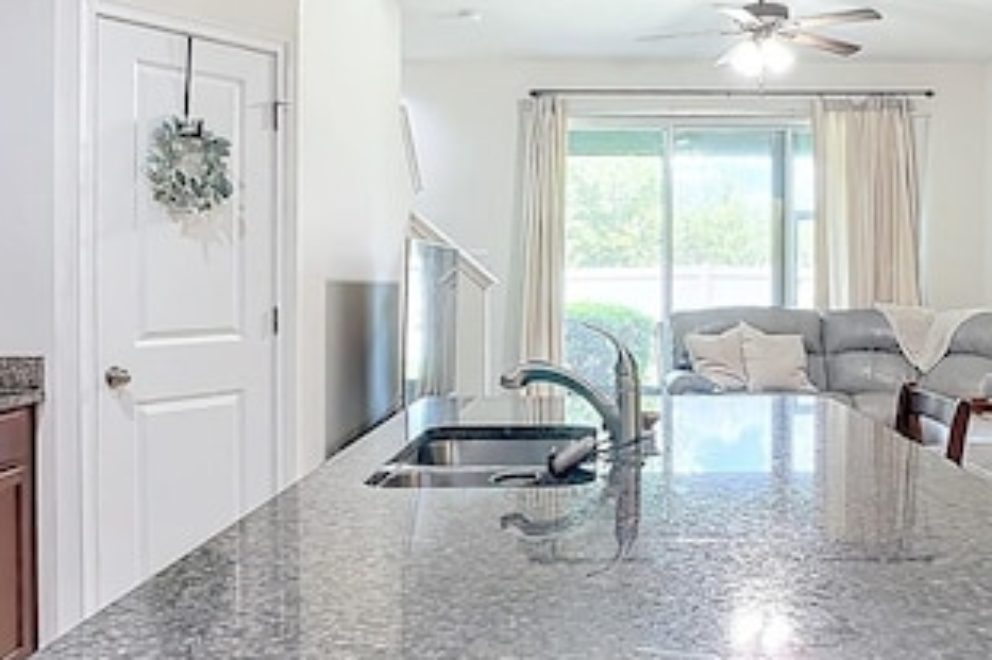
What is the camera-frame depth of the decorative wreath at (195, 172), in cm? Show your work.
Opposite edges: (188, 115), (188, 216)
Real size across the view: about 32.2 cm
Size in the image = 216 - 115 = 101 px
Focal length: about 1180 px
Distance from the camera = focal length * real size / size in the image = 1180 * 32.2 / 101 = 376.2 cm
